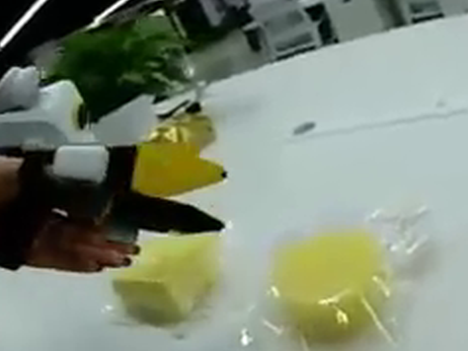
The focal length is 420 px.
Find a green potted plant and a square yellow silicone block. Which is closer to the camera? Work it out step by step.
Green potted plant: pixel (111, 70), depth ≈ 80.9 cm
Square yellow silicone block: pixel (164, 279), depth ≈ 35.4 cm
Comparison: 35.4 < 80.9
Closer to the camera: square yellow silicone block
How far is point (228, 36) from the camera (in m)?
4.95
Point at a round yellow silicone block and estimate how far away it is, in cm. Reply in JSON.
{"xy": [332, 284], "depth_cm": 25.4}
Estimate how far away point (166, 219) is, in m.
0.28
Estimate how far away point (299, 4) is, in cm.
296.6
